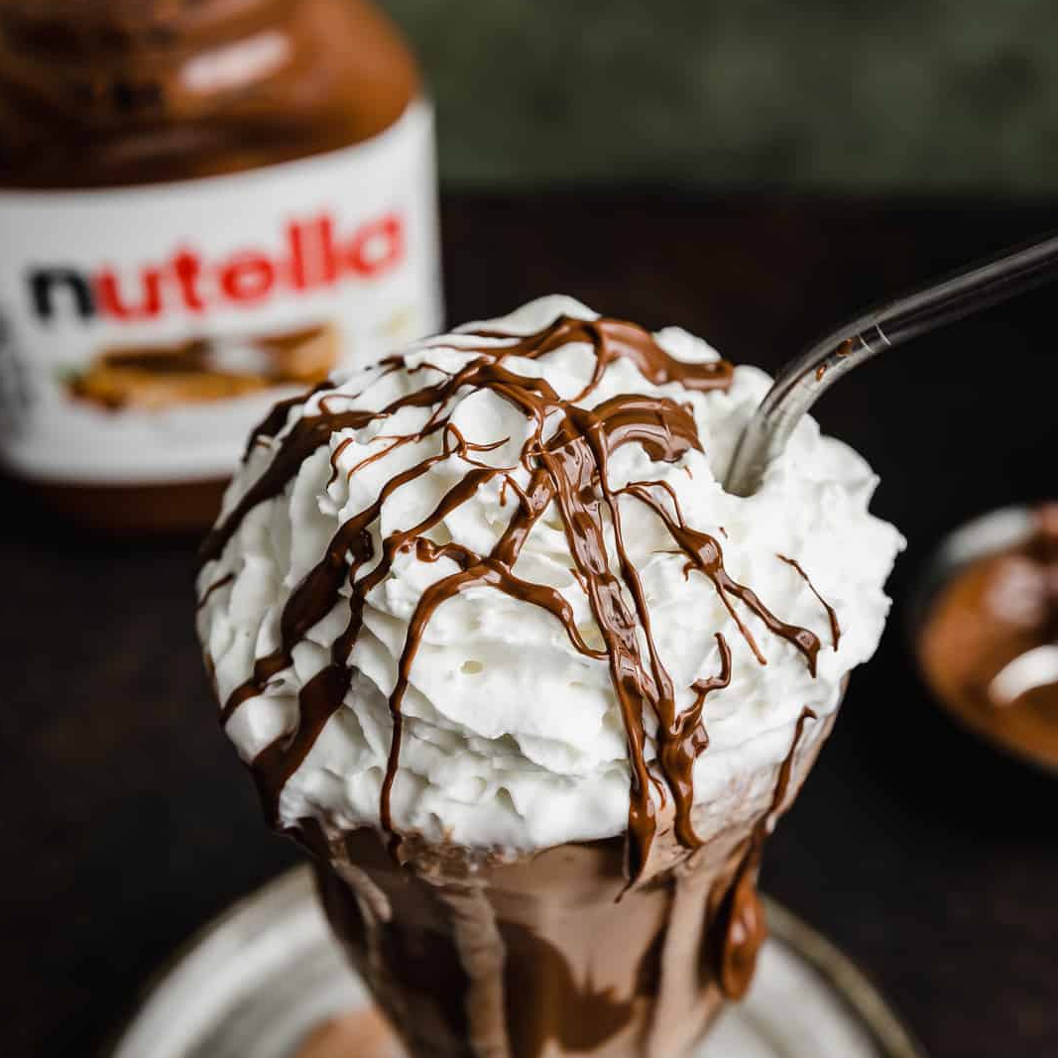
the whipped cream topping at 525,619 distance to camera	34.7 cm
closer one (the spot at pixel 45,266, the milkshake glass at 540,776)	the milkshake glass at 540,776
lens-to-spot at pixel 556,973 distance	38.6 cm
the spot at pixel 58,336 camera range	52.8 cm
